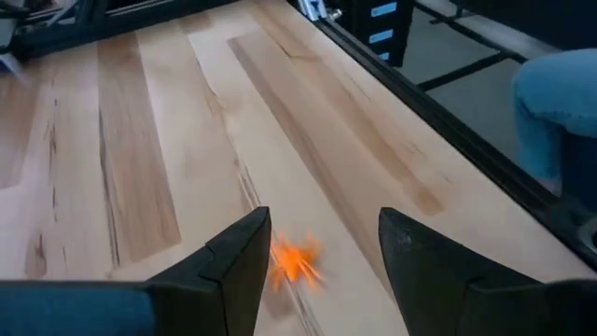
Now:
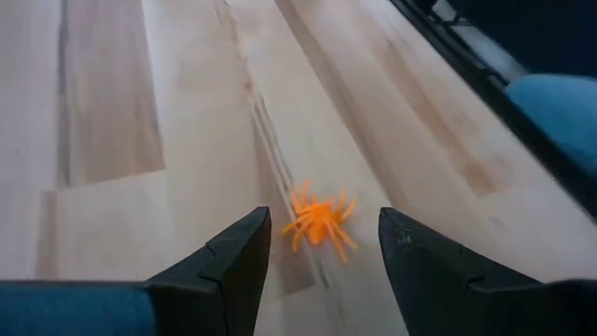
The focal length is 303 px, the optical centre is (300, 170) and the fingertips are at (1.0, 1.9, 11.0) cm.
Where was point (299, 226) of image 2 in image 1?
[281, 267]
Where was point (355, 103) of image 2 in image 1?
[320, 156]
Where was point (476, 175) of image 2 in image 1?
[426, 199]
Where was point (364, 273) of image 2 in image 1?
[334, 299]
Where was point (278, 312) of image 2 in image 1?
[269, 335]
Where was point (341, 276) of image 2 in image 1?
[315, 303]
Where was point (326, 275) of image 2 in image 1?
[303, 303]
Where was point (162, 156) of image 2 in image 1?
[179, 231]
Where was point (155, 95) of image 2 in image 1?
[169, 185]
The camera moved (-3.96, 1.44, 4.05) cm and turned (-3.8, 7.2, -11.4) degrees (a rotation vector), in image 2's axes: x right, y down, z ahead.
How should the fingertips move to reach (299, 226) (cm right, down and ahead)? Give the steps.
Match in image 1: (281, 267)
Lens distortion: small
Without the rotation = (281, 267) rotated by (3.8, -7.2, 11.4) degrees = (226, 238)
Shift in x = 226 - 299 = -73 px
Pixels from centre = 226 - 300 = -74 px
Depth = (focal length * move right - pixels from centre * move ahead) / shift = (303 * (-3.96) - (-74) * 4.05) / (-73) = (-1199.88 - (-299.7)) / (-73) = -900.18 / (-73) = 12.3 cm
Right of the camera = (x - centre x) * depth / focal length = (299 - 300) * 12.3 / 303 = 0.0 cm
Down from the camera = (y - centre y) * depth / focal length = (226 - 170) * 12.3 / 303 = 2.3 cm
Offset = (right, down, depth) - fingertips = (0.0, 2.3, 12.3) - (1.0, 1.9, 11.0) = (-1.0, 0.4, 1.3) cm
Would the fingertips close on that exact spot? maybe
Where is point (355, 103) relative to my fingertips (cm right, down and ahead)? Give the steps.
Match in image 1: (320, 156)
Lens distortion: small
Without the rotation = (320, 156) rotated by (3.8, -7.2, 11.4) degrees = (287, 136)
Shift in x = 287 - 355 = -68 px
Pixels from centre = 287 - 300 = -13 px
Depth = (focal length * move right - pixels from centre * move ahead) / shift = (303 * (-3.96) - (-13) * 4.05) / (-68) = (-1199.88 - (-52.65)) / (-68) = -1147.23 / (-68) = 16.9 cm
Right of the camera = (x - centre x) * depth / focal length = (355 - 300) * 16.9 / 303 = 3.1 cm
Down from the camera = (y - centre y) * depth / focal length = (103 - 170) * 16.9 / 303 = -3.7 cm
Offset = (right, down, depth) - fingertips = (3.1, -3.7, 16.9) - (1.0, 1.9, 11.0) = (2.1, -5.6, 5.9) cm
Would the fingertips close on that exact spot? no
